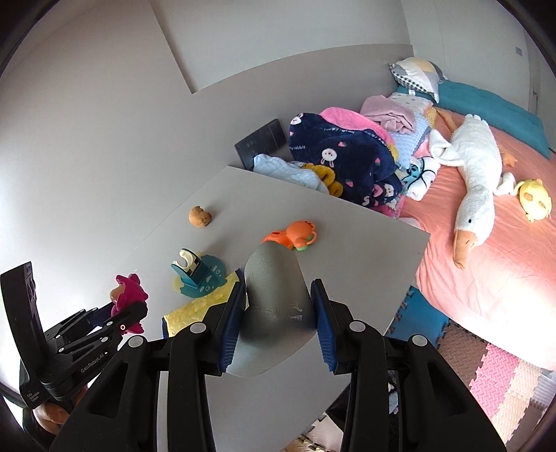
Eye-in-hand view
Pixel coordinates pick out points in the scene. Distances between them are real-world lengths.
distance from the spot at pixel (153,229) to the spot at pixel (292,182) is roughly 348 mm
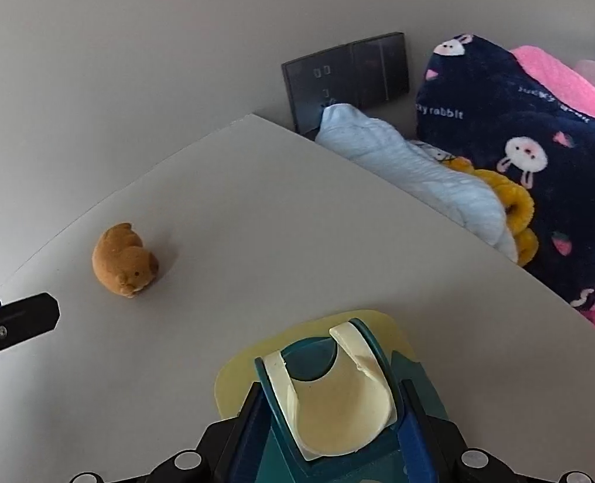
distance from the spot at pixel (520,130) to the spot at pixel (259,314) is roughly 296 mm
